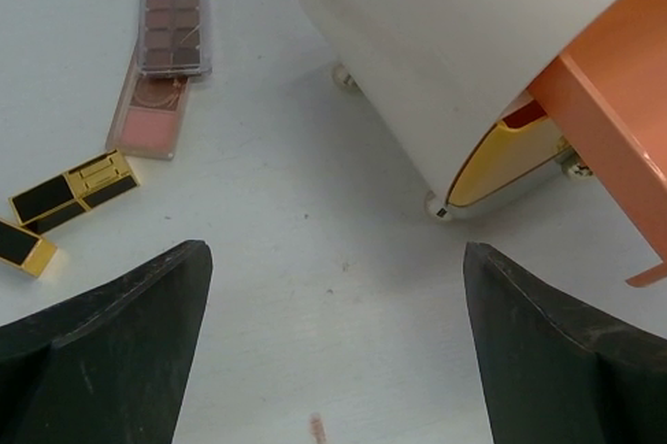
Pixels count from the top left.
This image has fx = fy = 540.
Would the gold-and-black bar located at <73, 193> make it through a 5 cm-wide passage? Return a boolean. true
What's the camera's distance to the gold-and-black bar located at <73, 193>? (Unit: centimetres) 34.6 cm
